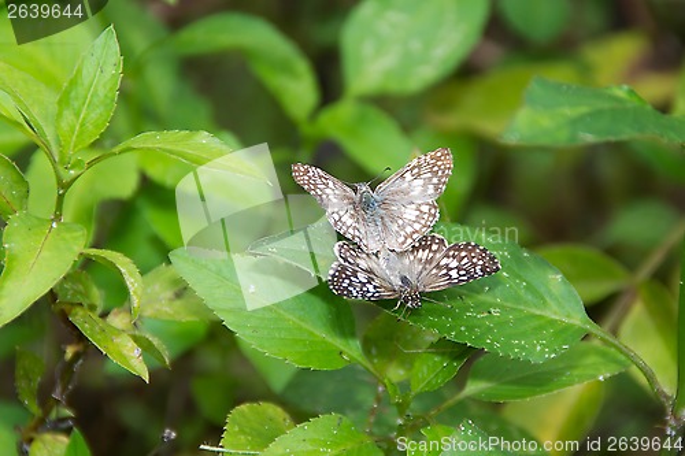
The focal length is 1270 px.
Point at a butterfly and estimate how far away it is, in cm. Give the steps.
Position in the image: (408, 270)
Endpoints: (329, 278), (497, 260)
Size in pixels = √((497 − 329)² + (278 − 260)²) = 169 px
Actual size ≈ 2.9 cm
Distance from the camera = focal length × actual size / size in pixels = 1270 × 2.9 / 169 = 21.8 cm
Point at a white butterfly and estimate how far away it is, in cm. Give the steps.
Position in the image: (384, 203)
Endpoints: (322, 206), (441, 192)
Size in pixels = √((441 − 322)² + (206 − 192)²) = 120 px
Actual size ≈ 2.2 cm
Distance from the camera = focal length × actual size / size in pixels = 1270 × 2.2 / 120 = 23.3 cm
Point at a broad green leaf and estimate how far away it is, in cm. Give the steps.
Position in the image: (277, 322)
Endpoints: (171, 260), (367, 362)
Size in pixels = √((367 − 171)² + (362 − 260)²) = 221 px
Actual size ≈ 3.9 cm
Distance from the camera = focal length × actual size / size in pixels = 1270 × 3.9 / 221 = 22.4 cm
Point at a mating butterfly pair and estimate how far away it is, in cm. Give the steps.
Position in the image: (393, 233)
Endpoints: (292, 170), (489, 274)
Size in pixels = √((489 − 292)² + (274 − 170)²) = 223 px
Actual size ≈ 4.0 cm
Distance from the camera = focal length × actual size / size in pixels = 1270 × 4.0 / 223 = 22.8 cm
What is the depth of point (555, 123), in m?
0.260
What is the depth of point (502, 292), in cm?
22.6
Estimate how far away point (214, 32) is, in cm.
30.3
